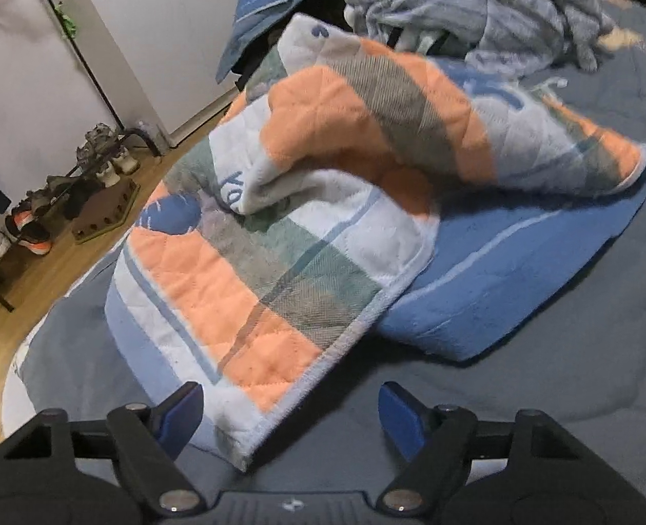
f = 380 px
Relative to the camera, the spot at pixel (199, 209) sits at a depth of 23.6 cm.
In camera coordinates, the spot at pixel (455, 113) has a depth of 17.3 cm.
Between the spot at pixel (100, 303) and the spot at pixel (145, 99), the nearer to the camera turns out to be the spot at pixel (100, 303).
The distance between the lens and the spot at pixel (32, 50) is 123.0 cm.
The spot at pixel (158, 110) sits 151.0 cm from the camera.
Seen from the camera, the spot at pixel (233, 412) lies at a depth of 16.3 cm.
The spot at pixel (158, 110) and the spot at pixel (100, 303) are 153.7 cm apart.
